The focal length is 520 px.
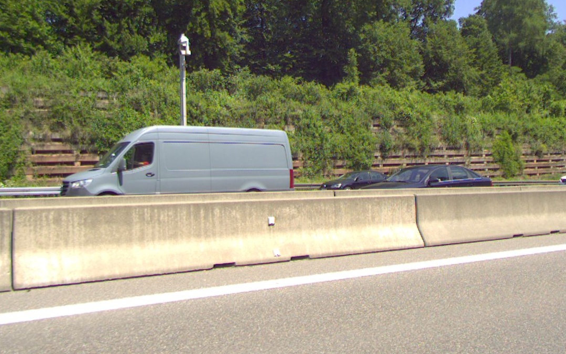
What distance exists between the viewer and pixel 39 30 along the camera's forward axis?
4229cm

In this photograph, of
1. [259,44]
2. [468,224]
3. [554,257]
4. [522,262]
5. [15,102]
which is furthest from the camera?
[259,44]

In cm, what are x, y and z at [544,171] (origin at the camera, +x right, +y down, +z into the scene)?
(2431, -52, 4898)

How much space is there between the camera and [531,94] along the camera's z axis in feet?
170

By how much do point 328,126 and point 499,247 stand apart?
29171 mm

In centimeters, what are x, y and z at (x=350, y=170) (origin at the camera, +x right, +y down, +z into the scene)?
(479, -47, 3720)

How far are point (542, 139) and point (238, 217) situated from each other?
50820 millimetres

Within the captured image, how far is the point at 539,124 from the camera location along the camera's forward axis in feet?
165

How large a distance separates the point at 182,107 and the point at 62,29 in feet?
78.9

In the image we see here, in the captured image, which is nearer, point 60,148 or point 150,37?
point 60,148

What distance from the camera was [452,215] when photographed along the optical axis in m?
9.17

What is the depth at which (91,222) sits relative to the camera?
592 cm

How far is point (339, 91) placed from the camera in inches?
1556

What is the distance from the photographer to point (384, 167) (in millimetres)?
39258

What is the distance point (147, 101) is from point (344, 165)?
47.5 ft

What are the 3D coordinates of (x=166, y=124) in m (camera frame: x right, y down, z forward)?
(-6.86, -2.98, 30.16)

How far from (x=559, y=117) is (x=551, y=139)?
3.38 metres

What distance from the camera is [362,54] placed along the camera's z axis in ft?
192

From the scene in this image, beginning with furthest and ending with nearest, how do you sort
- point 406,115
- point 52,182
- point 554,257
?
1. point 406,115
2. point 52,182
3. point 554,257

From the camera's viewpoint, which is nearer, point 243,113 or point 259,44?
point 243,113

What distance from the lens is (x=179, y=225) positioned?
650 centimetres

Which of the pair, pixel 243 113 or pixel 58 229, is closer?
pixel 58 229

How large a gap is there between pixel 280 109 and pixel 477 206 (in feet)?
85.9
